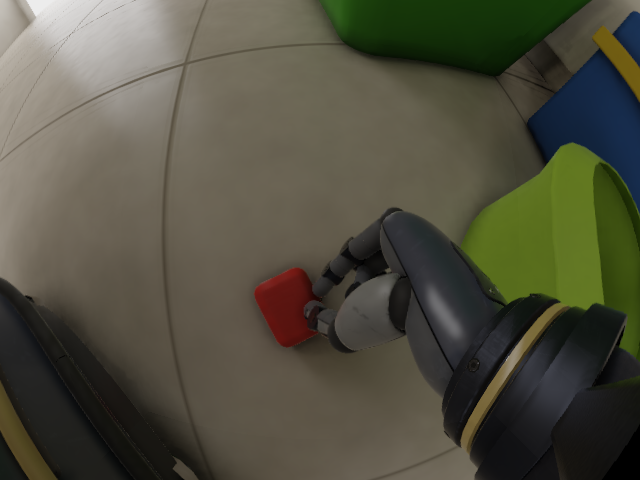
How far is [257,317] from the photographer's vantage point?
22.1cm

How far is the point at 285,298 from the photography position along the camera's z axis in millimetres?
199

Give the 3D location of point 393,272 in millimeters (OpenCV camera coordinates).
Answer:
(33, 15, 109)

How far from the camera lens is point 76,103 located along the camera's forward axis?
0.274m

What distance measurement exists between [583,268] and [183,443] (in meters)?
0.373

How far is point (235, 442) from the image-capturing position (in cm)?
18.5

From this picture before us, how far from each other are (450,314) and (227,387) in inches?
8.52

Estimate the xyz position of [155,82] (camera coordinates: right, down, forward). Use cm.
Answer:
(-26.2, -25.1, 28.9)

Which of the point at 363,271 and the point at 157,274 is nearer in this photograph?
the point at 363,271

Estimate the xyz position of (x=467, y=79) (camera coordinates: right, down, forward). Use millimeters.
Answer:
(274, -298, 349)

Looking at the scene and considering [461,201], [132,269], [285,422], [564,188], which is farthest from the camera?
[461,201]

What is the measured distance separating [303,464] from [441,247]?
248mm

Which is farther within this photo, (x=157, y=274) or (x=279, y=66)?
(x=279, y=66)

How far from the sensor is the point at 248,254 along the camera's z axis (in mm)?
236

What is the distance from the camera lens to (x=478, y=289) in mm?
76

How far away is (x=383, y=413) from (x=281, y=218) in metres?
0.222

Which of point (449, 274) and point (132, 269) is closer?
point (449, 274)

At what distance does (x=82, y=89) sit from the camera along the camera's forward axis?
284 millimetres

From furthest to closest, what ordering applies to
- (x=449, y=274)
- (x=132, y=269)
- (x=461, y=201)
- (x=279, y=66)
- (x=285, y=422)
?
(x=279, y=66)
(x=461, y=201)
(x=132, y=269)
(x=285, y=422)
(x=449, y=274)

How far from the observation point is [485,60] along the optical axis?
32.0 centimetres

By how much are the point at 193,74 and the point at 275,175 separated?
9.35 inches

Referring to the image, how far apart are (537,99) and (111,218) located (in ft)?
2.776

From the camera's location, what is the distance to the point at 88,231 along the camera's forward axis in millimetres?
223
